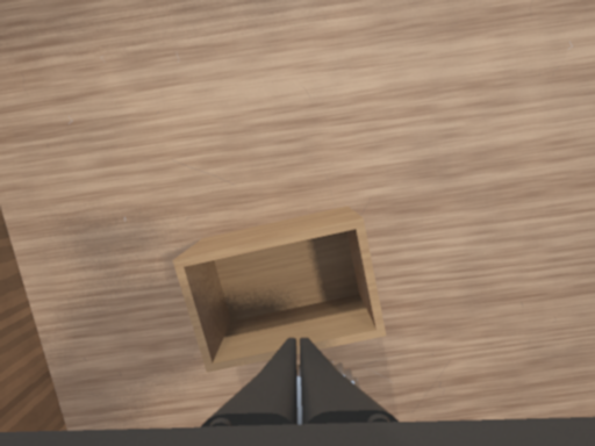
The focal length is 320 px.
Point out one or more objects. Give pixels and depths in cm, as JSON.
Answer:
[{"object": "bin", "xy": [280, 287], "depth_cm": 22.4}]

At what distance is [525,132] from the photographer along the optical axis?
0.685 ft

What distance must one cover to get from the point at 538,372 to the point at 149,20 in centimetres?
36.0

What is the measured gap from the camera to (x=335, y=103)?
0.677 feet

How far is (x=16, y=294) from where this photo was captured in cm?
57.4

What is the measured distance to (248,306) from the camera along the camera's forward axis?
227 millimetres

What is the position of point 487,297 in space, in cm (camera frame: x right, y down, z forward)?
(13.5, 5.3, 22.8)

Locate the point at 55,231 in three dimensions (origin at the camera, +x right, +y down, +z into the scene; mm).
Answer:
(-167, 6, 222)

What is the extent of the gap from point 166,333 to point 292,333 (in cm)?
10.2

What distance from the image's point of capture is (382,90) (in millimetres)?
205

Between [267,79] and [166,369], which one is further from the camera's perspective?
[166,369]

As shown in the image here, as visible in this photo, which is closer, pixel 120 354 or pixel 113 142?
pixel 113 142

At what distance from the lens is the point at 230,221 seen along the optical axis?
220mm

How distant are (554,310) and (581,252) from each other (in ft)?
0.15

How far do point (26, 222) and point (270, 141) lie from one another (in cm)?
17.7

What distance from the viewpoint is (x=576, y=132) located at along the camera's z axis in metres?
0.21

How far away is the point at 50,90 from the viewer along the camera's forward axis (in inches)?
8.10
